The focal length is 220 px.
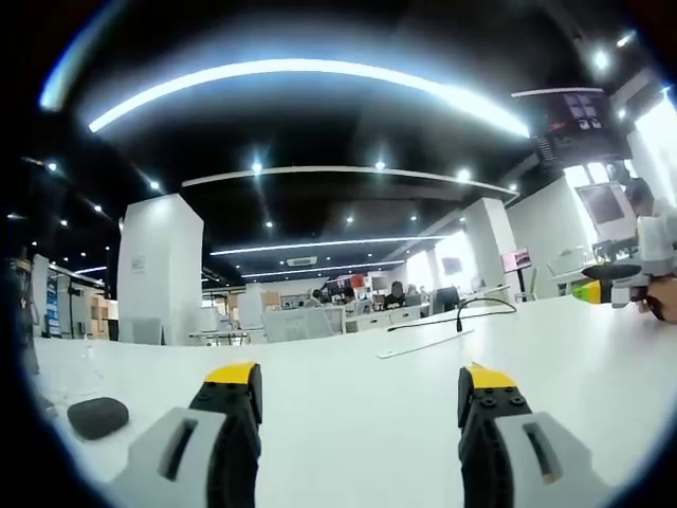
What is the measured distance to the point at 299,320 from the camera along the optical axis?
1.245 meters

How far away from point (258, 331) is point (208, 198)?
8.216ft

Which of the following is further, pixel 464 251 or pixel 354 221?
pixel 464 251

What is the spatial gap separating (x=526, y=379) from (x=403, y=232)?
5625 mm

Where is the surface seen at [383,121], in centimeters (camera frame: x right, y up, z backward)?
(34.5, 165.0, -227.8)

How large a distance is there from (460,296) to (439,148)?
222.0 centimetres

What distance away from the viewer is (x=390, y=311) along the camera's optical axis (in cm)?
256.1

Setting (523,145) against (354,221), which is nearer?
(523,145)

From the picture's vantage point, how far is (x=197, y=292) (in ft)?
8.650

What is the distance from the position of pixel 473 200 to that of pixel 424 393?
504.5 cm

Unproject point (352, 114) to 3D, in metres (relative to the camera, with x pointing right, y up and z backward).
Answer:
(-0.020, 1.641, -2.147)

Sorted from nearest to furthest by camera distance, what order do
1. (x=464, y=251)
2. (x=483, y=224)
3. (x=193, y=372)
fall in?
(x=193, y=372), (x=483, y=224), (x=464, y=251)

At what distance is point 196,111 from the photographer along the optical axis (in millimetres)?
1508

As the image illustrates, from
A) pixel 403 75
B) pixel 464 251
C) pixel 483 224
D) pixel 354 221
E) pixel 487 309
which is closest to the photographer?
pixel 487 309

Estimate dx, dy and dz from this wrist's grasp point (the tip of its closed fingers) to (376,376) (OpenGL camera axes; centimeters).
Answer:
(4.2, -16.3, -24.6)

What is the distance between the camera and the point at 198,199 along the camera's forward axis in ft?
9.830

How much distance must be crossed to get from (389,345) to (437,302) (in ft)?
6.979

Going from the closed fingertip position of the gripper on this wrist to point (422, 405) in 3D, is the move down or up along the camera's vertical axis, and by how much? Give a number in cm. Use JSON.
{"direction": "down", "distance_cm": 12.9}

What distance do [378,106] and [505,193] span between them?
3.646 metres

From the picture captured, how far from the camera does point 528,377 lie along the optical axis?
0.193m

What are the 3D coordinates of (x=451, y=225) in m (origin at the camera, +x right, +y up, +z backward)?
(2.642, 0.927, -5.665)

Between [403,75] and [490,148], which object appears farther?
[490,148]

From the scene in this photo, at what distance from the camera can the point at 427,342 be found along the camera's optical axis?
1.832 ft

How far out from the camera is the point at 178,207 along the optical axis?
2157 mm

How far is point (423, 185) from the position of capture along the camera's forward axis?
3765mm

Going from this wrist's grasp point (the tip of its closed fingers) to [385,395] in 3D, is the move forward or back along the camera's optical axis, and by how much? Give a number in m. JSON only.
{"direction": "forward", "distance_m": 0.155}

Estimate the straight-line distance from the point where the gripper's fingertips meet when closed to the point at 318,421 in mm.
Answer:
179
